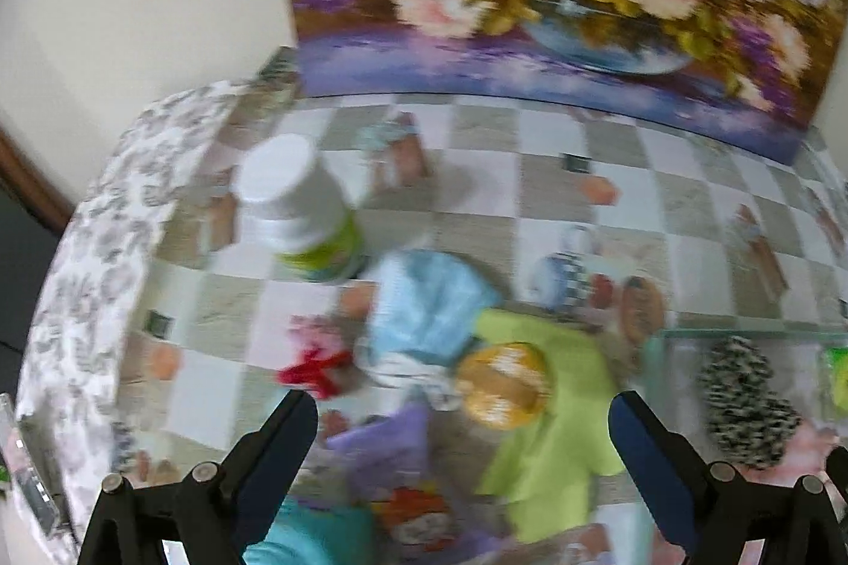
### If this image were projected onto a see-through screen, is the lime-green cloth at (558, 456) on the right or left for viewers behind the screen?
left

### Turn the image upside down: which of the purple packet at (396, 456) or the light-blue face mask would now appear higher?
the purple packet

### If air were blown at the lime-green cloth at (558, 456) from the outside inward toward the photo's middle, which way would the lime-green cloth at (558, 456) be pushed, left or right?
left

